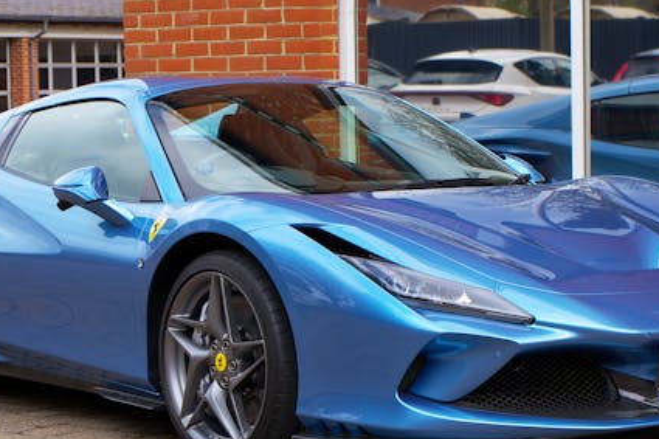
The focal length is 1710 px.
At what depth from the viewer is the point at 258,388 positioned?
5519 mm

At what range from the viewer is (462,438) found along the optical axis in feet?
16.6

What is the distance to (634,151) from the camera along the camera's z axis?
29.5 ft

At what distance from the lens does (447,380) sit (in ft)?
16.5

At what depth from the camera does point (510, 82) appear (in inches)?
374

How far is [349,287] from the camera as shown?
514 centimetres

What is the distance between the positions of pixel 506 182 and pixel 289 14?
161 inches

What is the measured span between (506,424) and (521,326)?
291mm

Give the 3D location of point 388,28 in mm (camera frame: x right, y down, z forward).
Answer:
(350, -1135, 10217)

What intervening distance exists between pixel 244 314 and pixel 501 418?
38.9 inches

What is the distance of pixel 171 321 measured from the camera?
5721mm

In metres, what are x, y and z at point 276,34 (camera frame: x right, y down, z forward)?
(-0.31, -1.10, 10.21)

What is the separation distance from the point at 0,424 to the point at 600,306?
2.60 meters

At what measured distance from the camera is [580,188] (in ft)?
20.5

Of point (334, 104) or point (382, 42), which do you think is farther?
point (382, 42)

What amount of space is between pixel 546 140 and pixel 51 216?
3.70 metres

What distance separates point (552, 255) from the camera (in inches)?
211

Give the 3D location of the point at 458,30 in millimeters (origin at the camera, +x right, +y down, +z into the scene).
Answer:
(731, -1075, 9764)

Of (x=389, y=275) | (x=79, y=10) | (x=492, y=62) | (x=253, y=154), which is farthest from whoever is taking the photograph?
(x=79, y=10)

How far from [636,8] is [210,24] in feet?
8.89

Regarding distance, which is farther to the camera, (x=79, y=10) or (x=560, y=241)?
(x=79, y=10)

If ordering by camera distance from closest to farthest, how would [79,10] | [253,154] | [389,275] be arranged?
[389,275], [253,154], [79,10]

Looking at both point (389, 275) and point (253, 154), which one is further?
point (253, 154)
